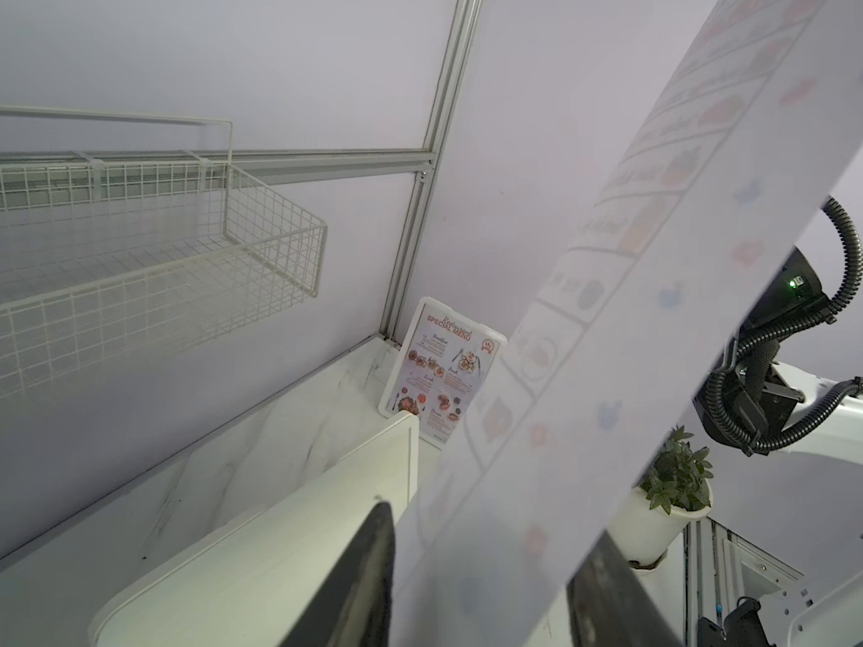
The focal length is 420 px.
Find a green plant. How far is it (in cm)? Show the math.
Location: (675, 478)
Endpoints: (663, 509), (702, 448)
Size in the image = √((702 - 663)² + (509 - 448)²) = 72 px
Real size ≈ 10.8 cm
Distance = focal length · real size / size in the image = 420 · 10.8 / 72 = 63.0 cm
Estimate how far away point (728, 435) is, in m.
0.348
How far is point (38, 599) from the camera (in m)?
0.418
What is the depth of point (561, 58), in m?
0.719
